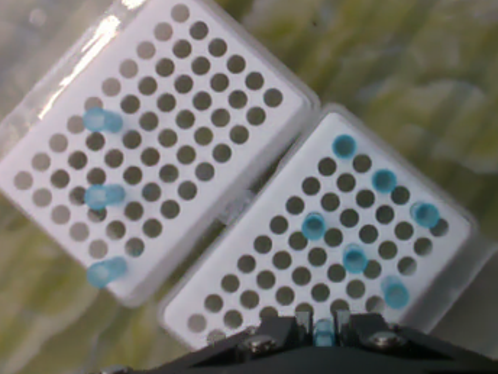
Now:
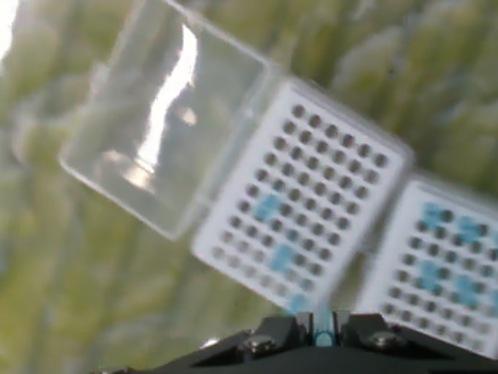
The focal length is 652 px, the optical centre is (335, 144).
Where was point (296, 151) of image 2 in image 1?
[167, 66]
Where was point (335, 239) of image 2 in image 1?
[195, 195]
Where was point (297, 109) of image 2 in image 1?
[178, 9]
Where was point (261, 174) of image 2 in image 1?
[117, 90]
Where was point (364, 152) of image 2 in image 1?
[256, 87]
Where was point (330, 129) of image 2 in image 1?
[217, 46]
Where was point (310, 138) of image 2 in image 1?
[190, 52]
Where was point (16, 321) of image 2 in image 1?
out of view
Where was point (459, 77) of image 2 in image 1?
[395, 46]
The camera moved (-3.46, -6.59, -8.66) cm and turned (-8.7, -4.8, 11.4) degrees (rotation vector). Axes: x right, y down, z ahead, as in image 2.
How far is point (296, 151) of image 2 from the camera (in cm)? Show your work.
Match in image 1: (167, 66)
Lens distortion: small
Without the rotation = (167, 66) rotated by (8.7, 4.8, -11.4) degrees = (198, -4)
Parallax in y = -4 - 151 = -155 px
Pixels from centre = -4 - 144 = -148 px
Depth = (focal length × move down - pixels from centre × move ahead) / parallax = (652 × (-6.59) - (-148) × (-8.66)) / (-155) = (-4296.68 - 1281.68) / (-155) = -5578.36 / (-155) = 36.0 cm
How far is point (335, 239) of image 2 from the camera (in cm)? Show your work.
Match in image 1: (195, 195)
Lens distortion: small
Without the rotation = (195, 195) rotated by (8.7, 4.8, -11.4) degrees = (254, 117)
Parallax in y = 117 - 239 = -122 px
Pixels from centre = 117 - 144 = -27 px
Depth = (focal length × move down - pixels from centre × move ahead) / parallax = (652 × (-6.59) - (-27) × (-8.66)) / (-122) = (-4296.68 - 233.82) / (-122) = -4530.5 / (-122) = 37.1 cm
